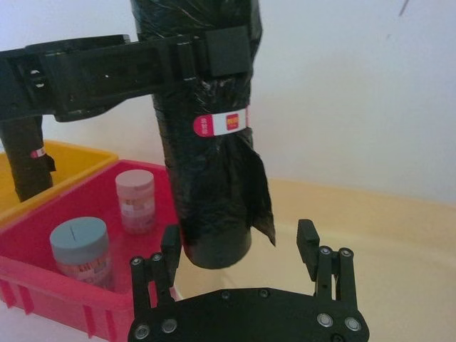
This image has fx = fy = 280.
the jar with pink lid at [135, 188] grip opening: 1.8 inches
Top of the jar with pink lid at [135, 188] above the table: 3.2 inches
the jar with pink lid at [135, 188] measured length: 3.5 inches
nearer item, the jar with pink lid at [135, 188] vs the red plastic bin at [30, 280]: the red plastic bin
